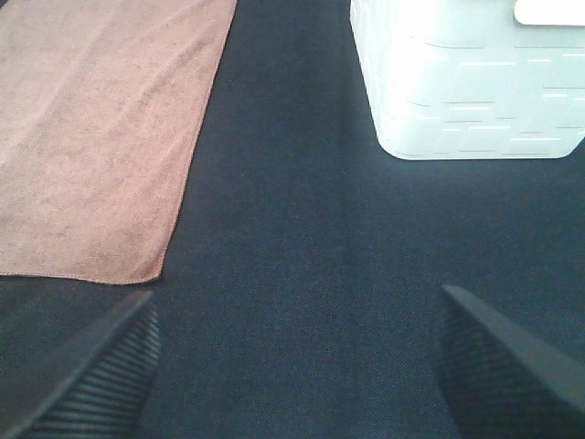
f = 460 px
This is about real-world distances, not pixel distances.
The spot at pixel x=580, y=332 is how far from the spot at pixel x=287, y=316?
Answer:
227 mm
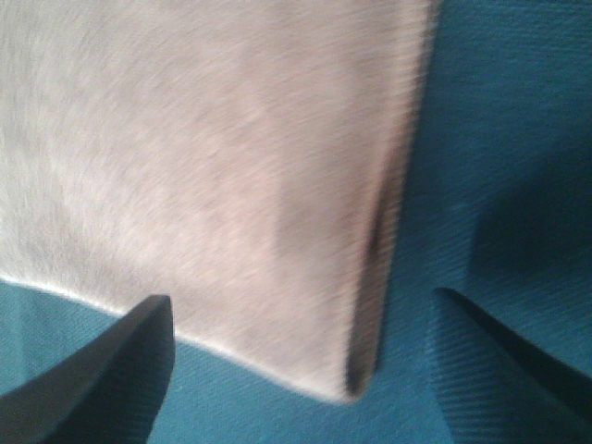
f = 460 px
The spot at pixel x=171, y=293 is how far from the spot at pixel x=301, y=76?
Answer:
104 mm
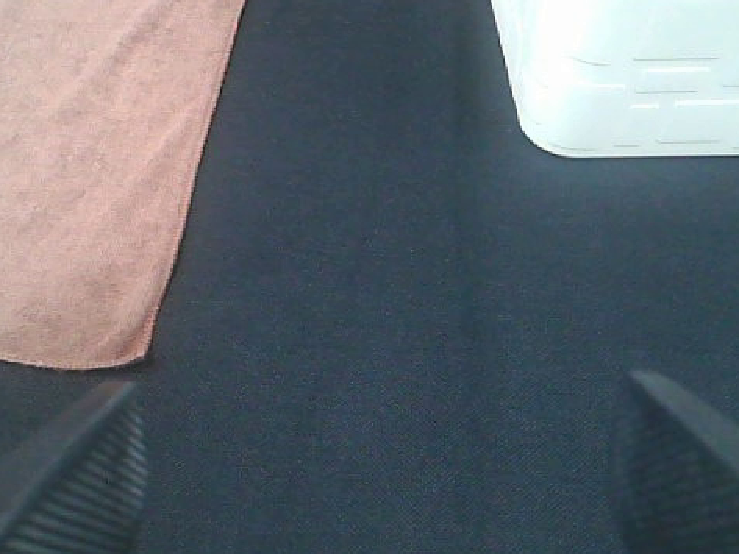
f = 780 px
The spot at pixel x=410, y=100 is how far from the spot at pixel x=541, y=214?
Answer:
121 mm
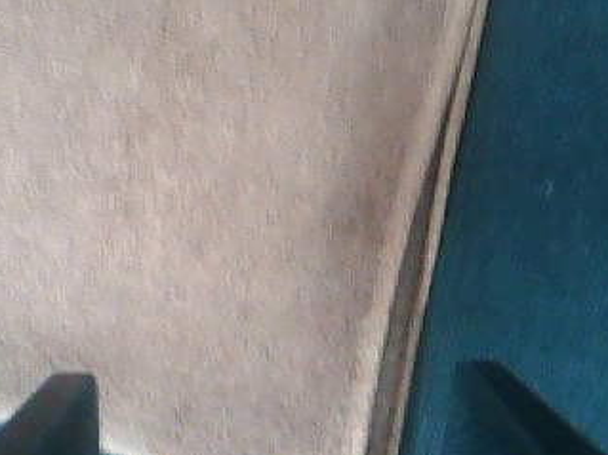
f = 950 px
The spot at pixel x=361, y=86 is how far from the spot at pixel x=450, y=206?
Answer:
28 mm
